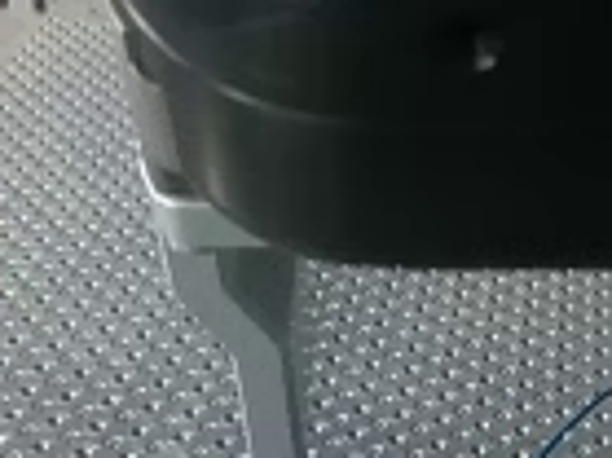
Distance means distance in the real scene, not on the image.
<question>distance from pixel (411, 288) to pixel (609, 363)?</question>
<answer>4.8 inches</answer>
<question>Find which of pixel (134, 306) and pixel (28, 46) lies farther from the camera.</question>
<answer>pixel (28, 46)</answer>
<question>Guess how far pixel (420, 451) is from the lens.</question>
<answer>24.6 inches</answer>
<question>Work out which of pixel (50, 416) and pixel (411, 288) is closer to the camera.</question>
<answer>pixel (50, 416)</answer>
